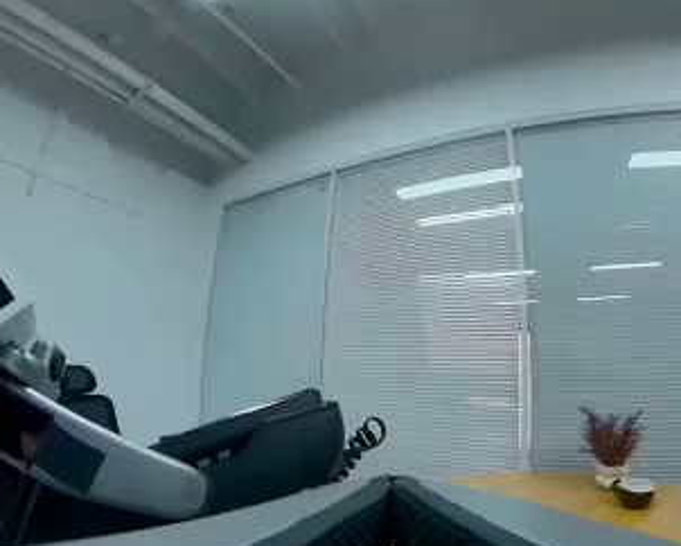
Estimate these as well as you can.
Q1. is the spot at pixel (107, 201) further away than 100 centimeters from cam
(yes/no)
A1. Yes

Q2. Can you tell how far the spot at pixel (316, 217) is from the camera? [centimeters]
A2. 212.3 centimeters from the camera.

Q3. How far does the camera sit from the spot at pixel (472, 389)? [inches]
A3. 52.9 inches, roughly.

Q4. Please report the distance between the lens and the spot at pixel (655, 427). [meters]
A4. The camera is 0.877 meters from the spot at pixel (655, 427).

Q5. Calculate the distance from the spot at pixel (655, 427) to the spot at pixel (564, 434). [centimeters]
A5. Close to 36.7 centimeters.

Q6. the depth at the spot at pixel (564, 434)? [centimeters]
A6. 107.1 centimeters or so.

